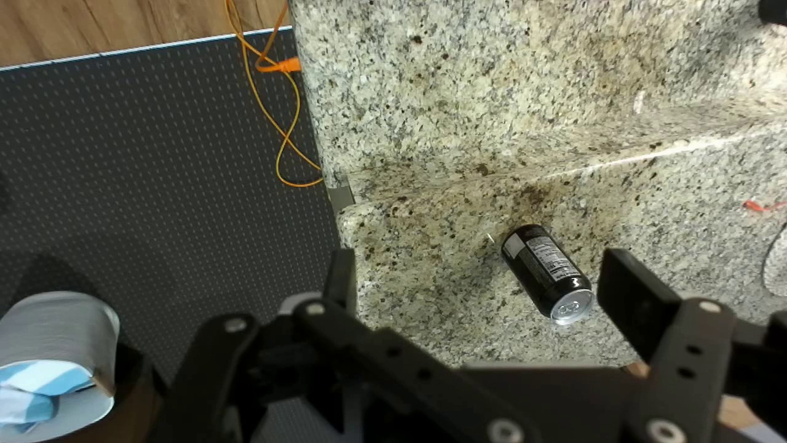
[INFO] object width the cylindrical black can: 6.1 centimetres
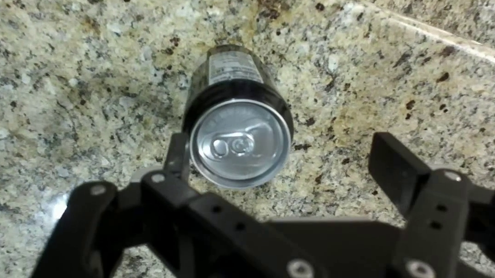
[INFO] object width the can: 6.3 centimetres
